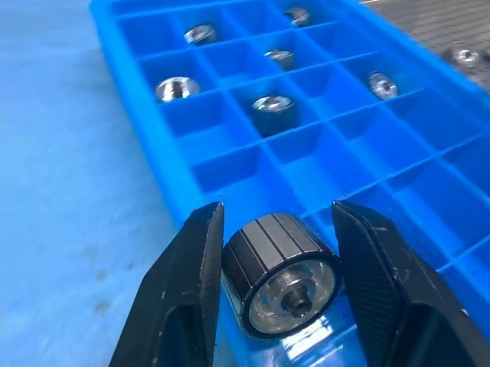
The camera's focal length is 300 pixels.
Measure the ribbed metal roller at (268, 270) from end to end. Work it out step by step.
Real size ≈ 4.2 cm
Opposite edges: (233, 235), (316, 318)
Apparent size = sqrt((316 - 233)^2 + (318 - 235)^2) = 117 px
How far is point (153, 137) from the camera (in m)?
0.161
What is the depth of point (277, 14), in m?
0.286
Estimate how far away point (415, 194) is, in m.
0.212
